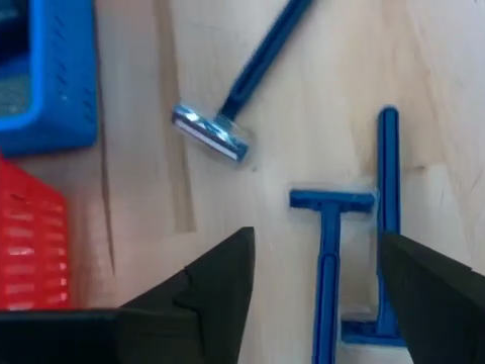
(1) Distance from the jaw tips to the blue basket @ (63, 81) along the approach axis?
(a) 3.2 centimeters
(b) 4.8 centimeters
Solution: b
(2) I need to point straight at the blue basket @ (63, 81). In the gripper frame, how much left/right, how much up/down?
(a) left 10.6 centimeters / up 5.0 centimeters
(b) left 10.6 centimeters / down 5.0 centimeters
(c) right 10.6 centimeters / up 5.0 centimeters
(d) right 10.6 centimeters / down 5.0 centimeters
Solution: a
